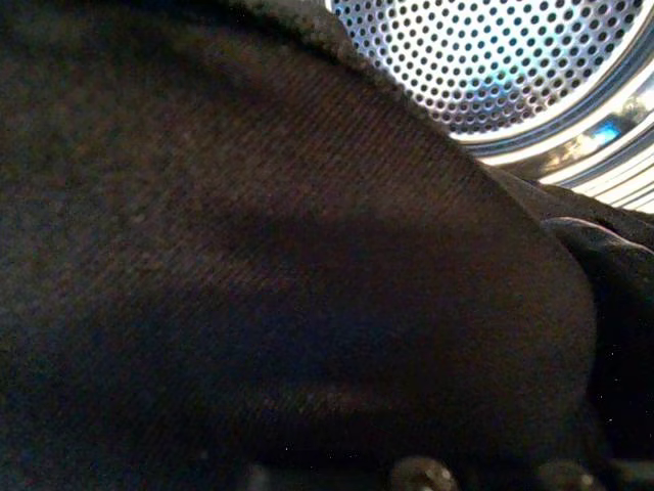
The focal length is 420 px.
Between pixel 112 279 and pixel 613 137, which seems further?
pixel 613 137

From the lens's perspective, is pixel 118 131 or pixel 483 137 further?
pixel 483 137

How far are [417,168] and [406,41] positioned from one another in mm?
466

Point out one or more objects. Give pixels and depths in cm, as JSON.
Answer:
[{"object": "perforated drum wall", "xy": [492, 61], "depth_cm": 43.5}]

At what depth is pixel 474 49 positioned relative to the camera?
1.441 feet

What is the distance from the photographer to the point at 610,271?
7.1cm

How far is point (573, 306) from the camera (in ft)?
0.24

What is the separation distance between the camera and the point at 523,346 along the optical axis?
0.07m

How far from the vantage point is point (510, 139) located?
0.44 meters

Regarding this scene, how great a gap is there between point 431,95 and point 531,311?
1.465ft

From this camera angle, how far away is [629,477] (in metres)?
0.06

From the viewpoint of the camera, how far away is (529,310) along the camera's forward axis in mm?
69

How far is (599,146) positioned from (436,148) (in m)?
0.42

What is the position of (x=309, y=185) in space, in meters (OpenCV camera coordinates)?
(-0.003, -0.008, 0.061)

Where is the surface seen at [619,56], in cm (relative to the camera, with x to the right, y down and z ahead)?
(27.1, -16.9, 38.1)

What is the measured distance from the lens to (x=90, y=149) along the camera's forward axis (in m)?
0.06

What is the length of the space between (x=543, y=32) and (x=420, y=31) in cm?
12.5
